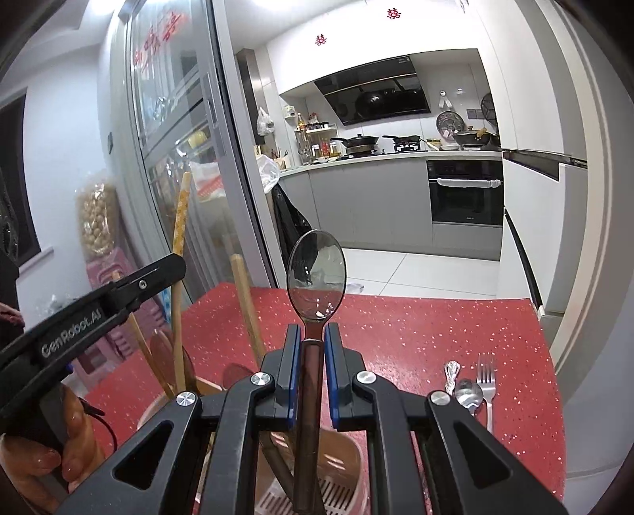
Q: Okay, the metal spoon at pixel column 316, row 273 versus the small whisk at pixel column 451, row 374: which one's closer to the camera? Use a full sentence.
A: The nearer to the camera, of the metal spoon at pixel column 316, row 273 and the small whisk at pixel column 451, row 374, is the metal spoon.
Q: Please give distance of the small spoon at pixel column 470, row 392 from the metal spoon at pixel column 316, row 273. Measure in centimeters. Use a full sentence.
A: The metal spoon at pixel column 316, row 273 lies at a distance from the small spoon at pixel column 470, row 392 of about 24.1 cm.
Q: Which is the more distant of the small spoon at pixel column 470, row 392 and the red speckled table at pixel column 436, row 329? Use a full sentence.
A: From the camera's viewpoint, the farther of the small spoon at pixel column 470, row 392 and the red speckled table at pixel column 436, row 329 is the red speckled table.
